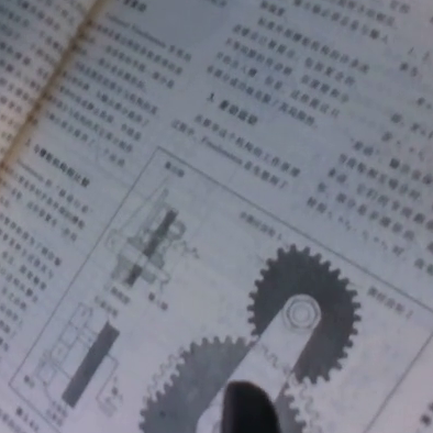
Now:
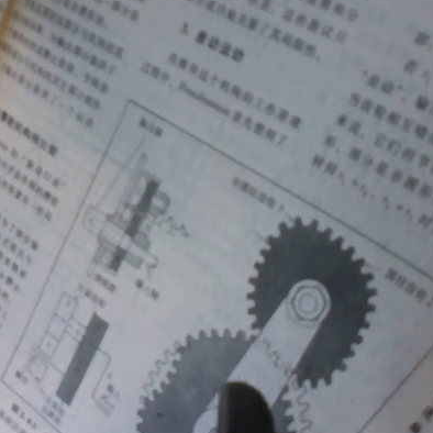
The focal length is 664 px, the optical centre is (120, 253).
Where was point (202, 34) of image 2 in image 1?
[225, 103]
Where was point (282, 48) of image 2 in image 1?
[288, 118]
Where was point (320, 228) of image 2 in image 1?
[311, 253]
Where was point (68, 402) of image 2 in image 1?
[72, 405]
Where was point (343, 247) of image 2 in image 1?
[330, 269]
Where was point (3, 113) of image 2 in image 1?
[43, 150]
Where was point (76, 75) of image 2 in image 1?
[114, 124]
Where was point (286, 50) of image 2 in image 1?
[291, 119]
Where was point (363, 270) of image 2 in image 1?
[348, 288]
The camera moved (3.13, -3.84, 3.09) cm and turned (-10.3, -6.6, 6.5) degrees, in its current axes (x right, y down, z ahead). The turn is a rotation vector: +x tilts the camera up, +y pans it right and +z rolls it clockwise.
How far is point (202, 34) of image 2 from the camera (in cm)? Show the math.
In image 1: (225, 103)
Lens distortion: small
Corrected for the turn = (225, 103) rotated by (10.3, 6.6, -6.5) degrees = (288, -52)
Shift in x = 288 - 202 = 86 px
Pixels from centre = 288 - 120 = 168 px
Depth = (focal length · move right - pixels from centre · move ahead) / shift = (664 · 3.13 - 168 · 3.09) / 86 = (2078.32 - 519.12) / 86 = 1559.2 / 86 = 18.1 cm
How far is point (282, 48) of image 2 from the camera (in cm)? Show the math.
In image 1: (288, 118)
Lens distortion: small
Corrected for the turn = (288, 118) rotated by (10.3, 6.6, -6.5) degrees = (360, -45)
Shift in y = -45 - 48 = -93 px
Pixels from centre = -45 - 253 = -298 px
Depth = (focal length · move down - pixels from centre · move ahead) / shift = (664 · (-3.84) - (-298) · 3.09) / (-93) = (-2549.76 - (-920.82)) / (-93) = -1628.94 / (-93) = 17.5 cm
